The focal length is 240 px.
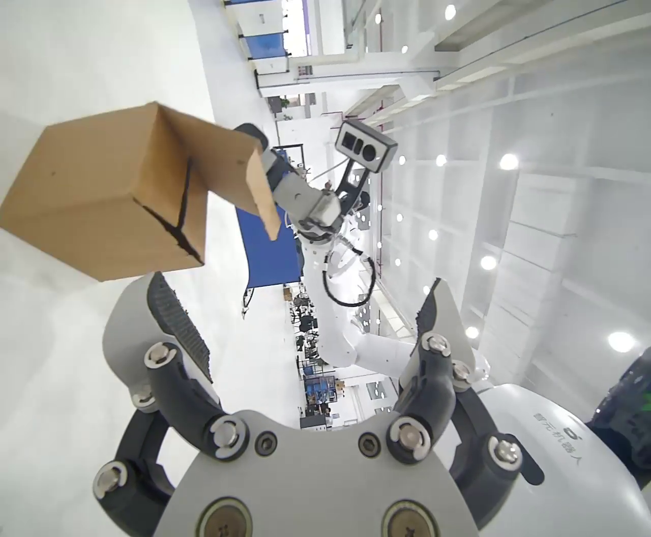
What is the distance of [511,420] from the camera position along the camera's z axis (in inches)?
13.18

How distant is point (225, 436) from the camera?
56 mm

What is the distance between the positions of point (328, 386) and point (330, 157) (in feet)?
18.417

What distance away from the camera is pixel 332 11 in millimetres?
4595

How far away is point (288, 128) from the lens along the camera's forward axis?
19.202 ft

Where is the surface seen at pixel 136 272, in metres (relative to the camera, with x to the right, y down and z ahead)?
(-0.138, -0.002, 0.182)

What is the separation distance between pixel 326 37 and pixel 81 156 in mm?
6769

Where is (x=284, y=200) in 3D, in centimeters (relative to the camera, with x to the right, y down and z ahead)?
(-3.6, -8.3, 26.9)

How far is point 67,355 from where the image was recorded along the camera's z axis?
145 mm

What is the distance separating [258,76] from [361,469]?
263.03 inches

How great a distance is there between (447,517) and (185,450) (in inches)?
12.38

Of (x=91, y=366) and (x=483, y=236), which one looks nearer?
(x=91, y=366)

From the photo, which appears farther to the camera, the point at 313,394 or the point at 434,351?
the point at 313,394

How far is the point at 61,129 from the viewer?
131 mm

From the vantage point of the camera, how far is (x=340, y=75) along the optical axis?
15.073 ft

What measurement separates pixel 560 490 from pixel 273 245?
3.818 ft

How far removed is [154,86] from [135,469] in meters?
0.398

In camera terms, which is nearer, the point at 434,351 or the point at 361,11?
the point at 434,351

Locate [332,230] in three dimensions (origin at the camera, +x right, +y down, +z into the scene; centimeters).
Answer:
(2.0, -5.9, 32.2)

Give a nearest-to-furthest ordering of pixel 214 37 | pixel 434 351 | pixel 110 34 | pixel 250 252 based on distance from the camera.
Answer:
pixel 434 351 → pixel 110 34 → pixel 250 252 → pixel 214 37

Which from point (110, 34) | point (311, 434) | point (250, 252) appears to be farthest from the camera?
point (250, 252)

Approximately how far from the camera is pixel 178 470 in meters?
0.241

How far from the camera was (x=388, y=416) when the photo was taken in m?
0.064
